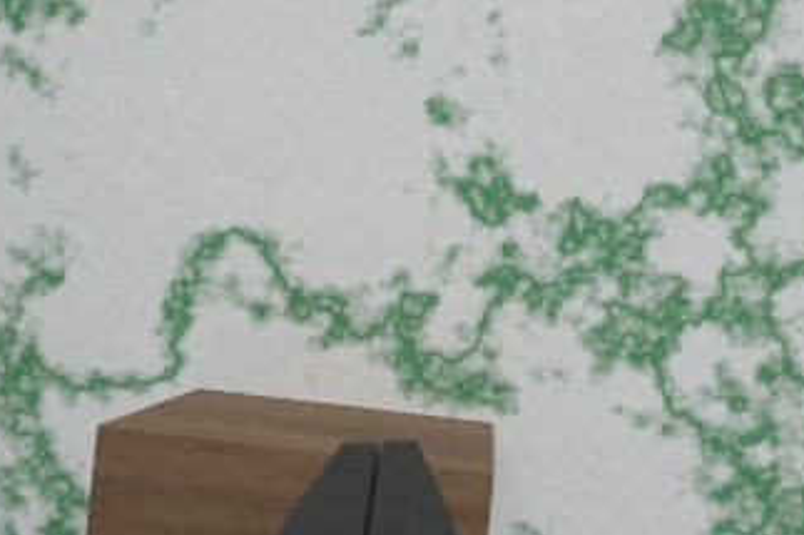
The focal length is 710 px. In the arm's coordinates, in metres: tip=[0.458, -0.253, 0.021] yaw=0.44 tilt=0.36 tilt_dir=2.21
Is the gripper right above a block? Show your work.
Block: pixel (237, 486)
Where the gripper would land: (429, 383)
Offset right in the picture ≈ -0.038 m
Offset up in the picture ≈ -0.014 m
Picture right, in the arm's axes = (cos(yaw), sin(yaw)) = (cos(0.44), sin(0.44)) = (0.905, 0.426)
Picture up, in the arm's axes = (-sin(yaw), cos(yaw)) = (-0.426, 0.905)
Move = offset right * picture right + offset up * picture up = -0.038 * (0.905, 0.426) + (-0.014) * (-0.426, 0.905) = (-0.028, -0.029) m
Target = tip + move = (0.458, -0.253) + (-0.028, -0.029) = (0.430, -0.282) m
Length of the move = sqrt((-0.028)^2 + (-0.029)^2) = 0.040 m
Lined up (within 0.02 m)? 0.040 >= 0.02, so no
